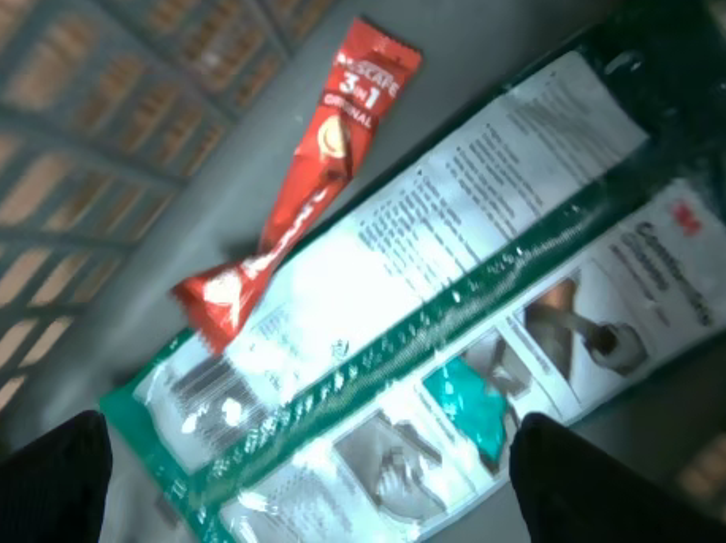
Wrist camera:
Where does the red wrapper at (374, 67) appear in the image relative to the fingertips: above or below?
Above.
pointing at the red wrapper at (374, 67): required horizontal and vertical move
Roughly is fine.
Right: 29 mm, then up: 49 mm.
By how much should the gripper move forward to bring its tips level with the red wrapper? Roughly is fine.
161 mm.
